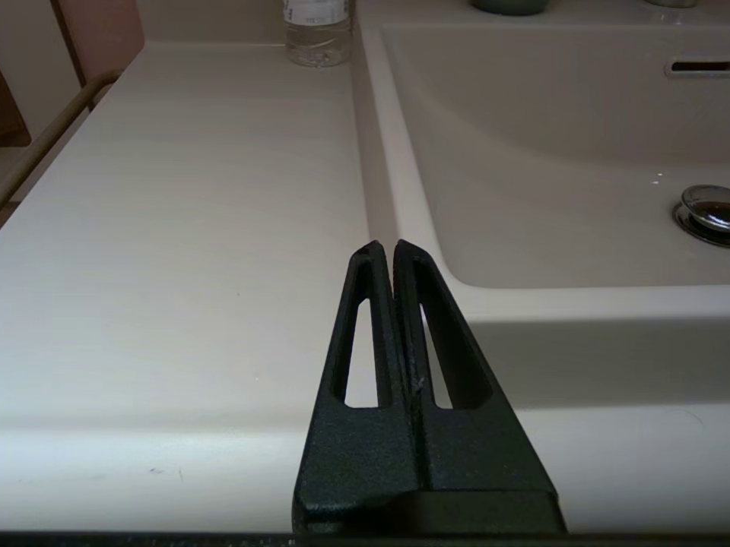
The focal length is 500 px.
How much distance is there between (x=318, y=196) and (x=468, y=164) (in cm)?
16.6

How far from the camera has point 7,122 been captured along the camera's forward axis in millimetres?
562

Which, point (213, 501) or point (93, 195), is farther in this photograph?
point (93, 195)

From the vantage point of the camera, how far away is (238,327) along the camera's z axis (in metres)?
0.247

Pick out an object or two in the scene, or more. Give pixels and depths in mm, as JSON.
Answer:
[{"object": "counter", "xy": [161, 227], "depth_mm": 301}]

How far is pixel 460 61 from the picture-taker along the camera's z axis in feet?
1.446

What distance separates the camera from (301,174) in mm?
352

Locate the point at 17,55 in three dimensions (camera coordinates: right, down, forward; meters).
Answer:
(-0.377, -0.237, 0.519)

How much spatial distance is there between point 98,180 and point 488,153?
33.0 cm

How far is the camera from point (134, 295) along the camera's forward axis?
259 millimetres

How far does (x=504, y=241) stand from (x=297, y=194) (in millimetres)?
157

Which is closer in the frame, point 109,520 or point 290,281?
point 109,520

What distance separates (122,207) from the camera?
12.26 inches

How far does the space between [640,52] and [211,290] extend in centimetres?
42.8

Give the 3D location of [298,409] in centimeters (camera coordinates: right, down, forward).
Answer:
(-2.9, 6.0, 21.5)

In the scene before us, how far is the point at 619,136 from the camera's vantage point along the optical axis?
0.477 m

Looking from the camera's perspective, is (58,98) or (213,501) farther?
(58,98)

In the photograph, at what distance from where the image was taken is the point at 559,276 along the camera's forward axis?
0.355 metres
